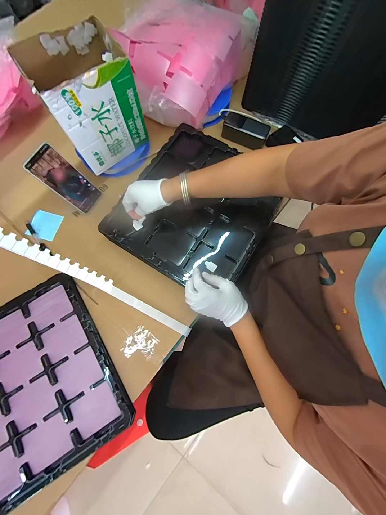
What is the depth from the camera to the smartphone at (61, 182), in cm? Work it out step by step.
Opposite edges: (33, 153), (93, 207)
True size across the line of sight ≈ 19.8 cm
Apparent size = sqrt((93 - 33)^2 + (207 - 153)^2) = 81 px
Focal length ≈ 200 px
Depth = focal length * true size / apparent size = 200 * 19.8 / 81 = 48.9 cm
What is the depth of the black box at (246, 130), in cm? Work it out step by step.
Opposite edges: (223, 120), (266, 139)
True size across the line of sight ≈ 14.2 cm
Apparent size = sqrt((266 - 223)^2 + (139 - 120)^2) = 47 px
Depth = focal length * true size / apparent size = 200 * 14.2 / 47 = 60.4 cm
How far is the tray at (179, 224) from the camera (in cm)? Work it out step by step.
Opposite edges: (139, 174), (255, 246)
True size across the line of sight ≈ 33.9 cm
Apparent size = sqrt((255 - 139)^2 + (246 - 174)^2) = 137 px
Depth = focal length * true size / apparent size = 200 * 33.9 / 137 = 49.5 cm
